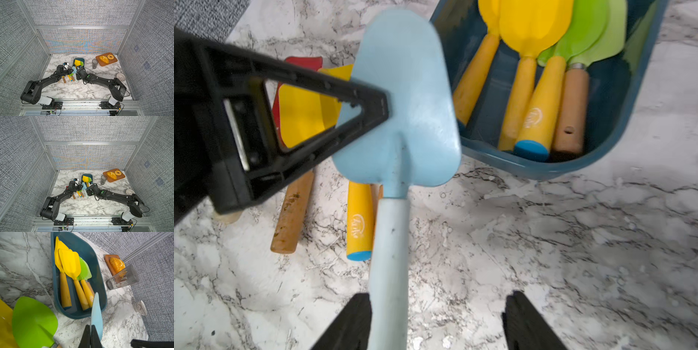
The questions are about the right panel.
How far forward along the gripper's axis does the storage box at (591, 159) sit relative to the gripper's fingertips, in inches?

3.1 in more.

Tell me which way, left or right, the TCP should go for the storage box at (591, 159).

The storage box at (591, 159)? right.

